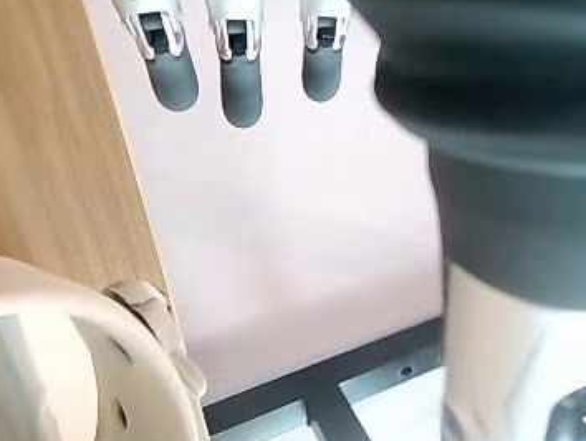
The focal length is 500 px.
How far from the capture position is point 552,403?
7.4cm

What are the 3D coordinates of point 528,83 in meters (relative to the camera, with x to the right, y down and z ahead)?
(0.025, -0.015, 0.053)

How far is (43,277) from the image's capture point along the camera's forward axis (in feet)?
0.31

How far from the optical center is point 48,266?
17.8 cm

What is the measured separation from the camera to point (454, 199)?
6.3 cm

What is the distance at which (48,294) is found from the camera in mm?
91

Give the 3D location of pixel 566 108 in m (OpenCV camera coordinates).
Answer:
(0.028, -0.011, 0.051)

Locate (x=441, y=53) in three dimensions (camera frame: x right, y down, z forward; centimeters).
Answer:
(1.6, -1.9, 5.5)

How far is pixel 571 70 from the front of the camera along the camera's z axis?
0.05 metres

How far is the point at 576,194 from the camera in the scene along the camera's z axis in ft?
0.18

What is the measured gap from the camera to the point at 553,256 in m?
0.06

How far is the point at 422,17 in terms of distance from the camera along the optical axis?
5.2 cm
